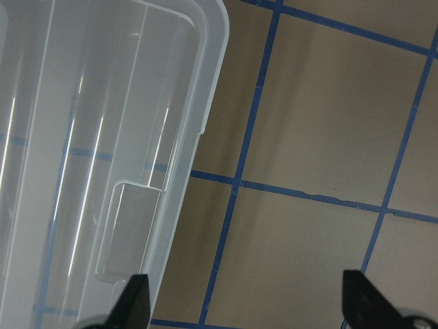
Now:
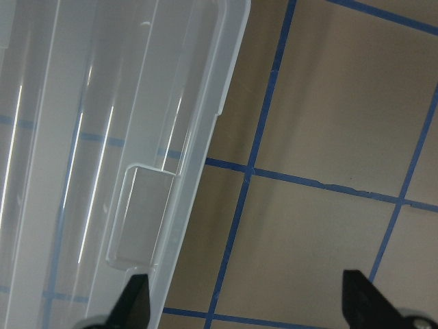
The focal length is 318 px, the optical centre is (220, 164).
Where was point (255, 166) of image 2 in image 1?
[242, 178]
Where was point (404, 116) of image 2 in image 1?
[384, 128]
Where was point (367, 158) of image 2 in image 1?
[350, 169]
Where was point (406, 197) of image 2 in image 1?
[389, 206]
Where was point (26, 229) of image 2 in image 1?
[16, 244]
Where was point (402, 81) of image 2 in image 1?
[381, 95]
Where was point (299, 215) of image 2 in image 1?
[286, 225]
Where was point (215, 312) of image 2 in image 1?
[206, 322]
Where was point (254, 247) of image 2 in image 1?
[243, 257]
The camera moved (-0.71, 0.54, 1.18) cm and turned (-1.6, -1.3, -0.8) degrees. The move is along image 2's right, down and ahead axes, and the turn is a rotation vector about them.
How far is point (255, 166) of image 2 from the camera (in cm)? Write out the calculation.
Same point in image 1: (242, 178)
Lens distortion: small
Without the rotation = (242, 178) rotated by (1.6, 1.3, 0.8) degrees = (249, 169)
Parallax in x = 249 - 255 = -6 px, too small to triangulate
Estimated depth ~ 44.3 cm
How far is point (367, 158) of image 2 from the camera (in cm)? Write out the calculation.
Same point in image 1: (350, 169)
Lens distortion: small
Without the rotation = (350, 169) rotated by (1.6, 1.3, 0.8) degrees = (358, 162)
Parallax in x = 358 - 367 = -9 px, too small to triangulate
Estimated depth ~ 45.8 cm
